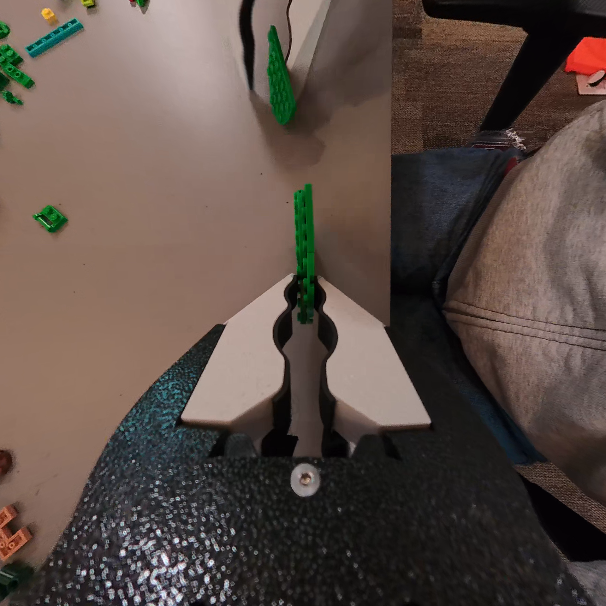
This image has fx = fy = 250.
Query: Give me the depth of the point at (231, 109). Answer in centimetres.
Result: The depth is 19.8 cm.
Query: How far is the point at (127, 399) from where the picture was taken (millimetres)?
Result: Around 166 mm.
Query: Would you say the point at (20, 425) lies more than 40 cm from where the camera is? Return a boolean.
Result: false
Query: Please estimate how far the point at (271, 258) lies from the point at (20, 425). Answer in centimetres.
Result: Approximately 19.4 cm.
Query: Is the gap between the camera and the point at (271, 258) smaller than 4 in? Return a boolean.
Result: false
